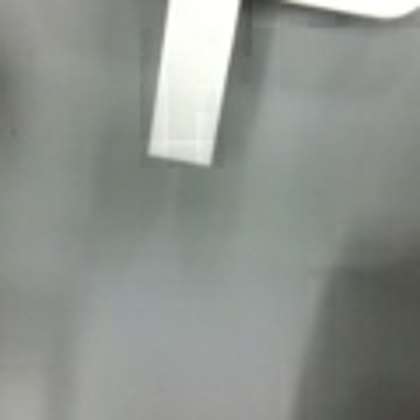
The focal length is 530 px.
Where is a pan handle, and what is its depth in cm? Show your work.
Location: (194, 78)
Edges: (157, 72), (223, 83)
Span in the image = sqrt((223 - 157)^2 + (83 - 72)^2) = 67 px
Actual span: about 1.9 cm
Depth = focal length * actual span / span in the image = 530 * 1.9 / 67 = 15.0 cm
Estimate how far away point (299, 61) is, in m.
0.225
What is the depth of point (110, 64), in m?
0.223
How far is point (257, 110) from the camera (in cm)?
23.1
